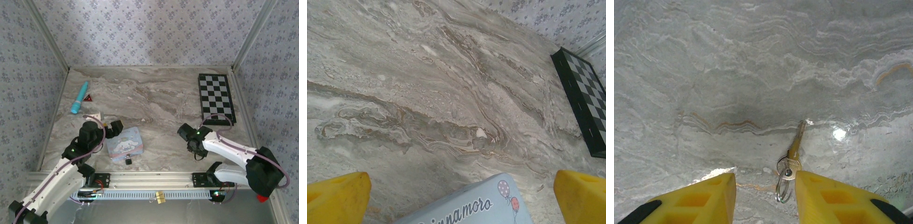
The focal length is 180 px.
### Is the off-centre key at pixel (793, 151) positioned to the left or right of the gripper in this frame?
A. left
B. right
B. right

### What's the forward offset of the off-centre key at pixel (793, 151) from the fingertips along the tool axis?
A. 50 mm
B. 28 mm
B. 28 mm

